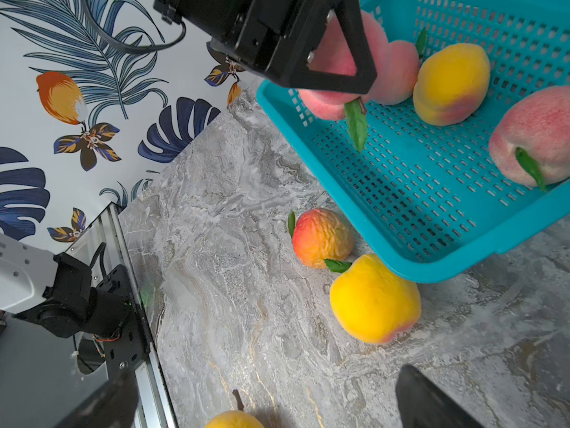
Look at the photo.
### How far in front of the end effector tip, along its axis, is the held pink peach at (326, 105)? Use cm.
17.8 cm

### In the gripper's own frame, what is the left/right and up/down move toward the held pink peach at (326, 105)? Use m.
right by 0.046 m / up by 0.077 m

